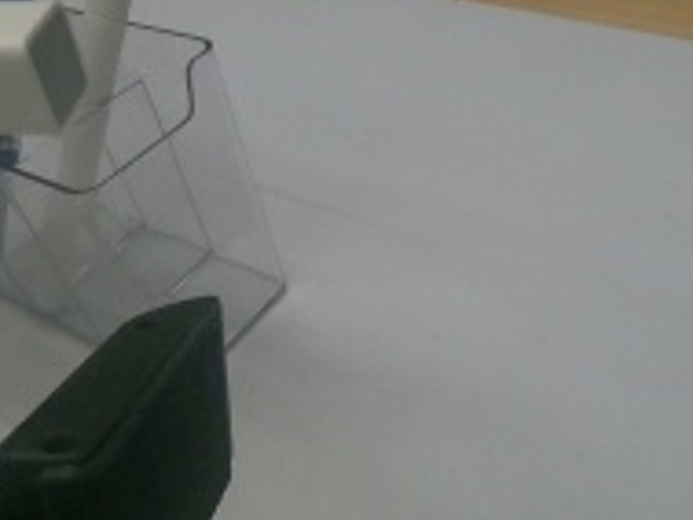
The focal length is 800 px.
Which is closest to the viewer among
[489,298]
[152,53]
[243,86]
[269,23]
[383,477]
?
[383,477]

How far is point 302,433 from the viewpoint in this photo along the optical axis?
258 millimetres

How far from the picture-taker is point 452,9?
1.534 feet

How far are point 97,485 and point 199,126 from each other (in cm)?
19.2

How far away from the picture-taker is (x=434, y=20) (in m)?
0.460

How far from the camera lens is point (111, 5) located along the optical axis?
0.830ft

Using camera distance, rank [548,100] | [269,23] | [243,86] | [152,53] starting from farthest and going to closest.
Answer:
[269,23], [243,86], [548,100], [152,53]

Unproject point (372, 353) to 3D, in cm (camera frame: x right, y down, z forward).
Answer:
(0.9, 3.3, 27.9)

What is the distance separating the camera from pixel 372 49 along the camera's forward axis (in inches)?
17.53

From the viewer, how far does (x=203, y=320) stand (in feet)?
0.296

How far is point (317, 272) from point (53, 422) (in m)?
0.246

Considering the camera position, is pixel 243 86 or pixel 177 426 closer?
pixel 177 426

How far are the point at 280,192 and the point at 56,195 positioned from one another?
0.141 meters

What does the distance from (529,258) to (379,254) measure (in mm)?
59

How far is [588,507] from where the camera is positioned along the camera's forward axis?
21.9cm

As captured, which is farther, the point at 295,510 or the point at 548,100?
the point at 548,100

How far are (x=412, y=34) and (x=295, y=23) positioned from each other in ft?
0.249

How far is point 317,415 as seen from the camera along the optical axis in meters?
0.262

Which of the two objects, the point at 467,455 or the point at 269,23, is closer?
the point at 467,455

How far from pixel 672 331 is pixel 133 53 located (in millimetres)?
202

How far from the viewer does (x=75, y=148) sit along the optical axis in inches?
10.54

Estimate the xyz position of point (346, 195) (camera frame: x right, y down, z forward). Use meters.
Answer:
(0.001, -0.028, 0.349)

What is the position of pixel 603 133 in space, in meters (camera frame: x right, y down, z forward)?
(0.116, -0.057, 0.353)
